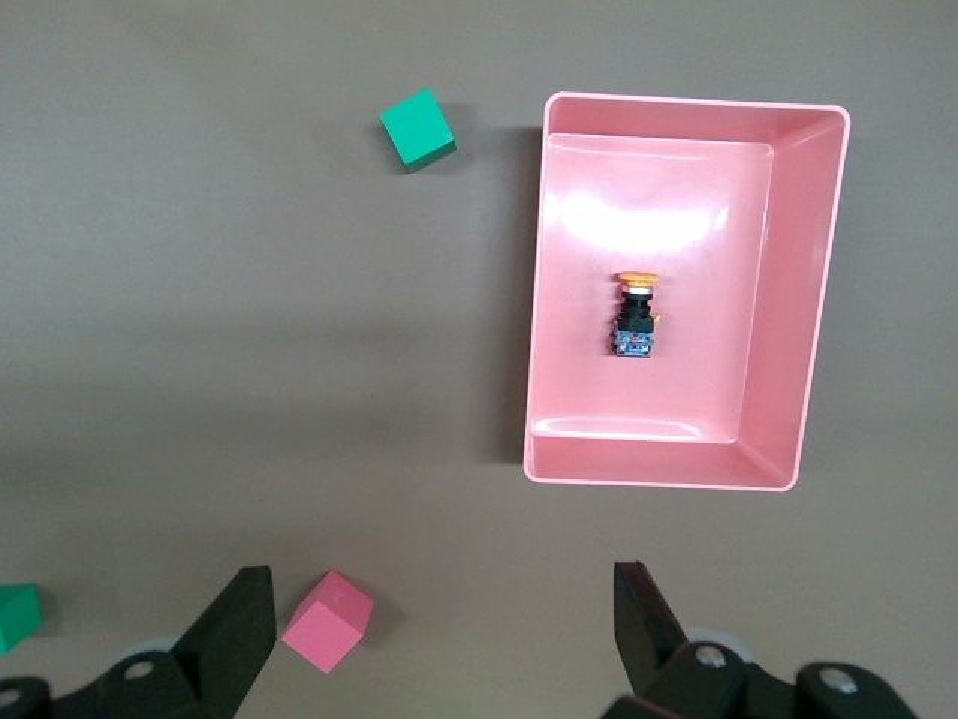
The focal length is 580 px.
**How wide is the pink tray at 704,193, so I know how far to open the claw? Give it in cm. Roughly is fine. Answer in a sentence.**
The span of the pink tray at 704,193 from edge to edge is 25 centimeters.

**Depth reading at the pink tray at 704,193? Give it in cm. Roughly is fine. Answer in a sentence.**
The distance from the camera to the pink tray at 704,193 comes out to 55 centimeters.

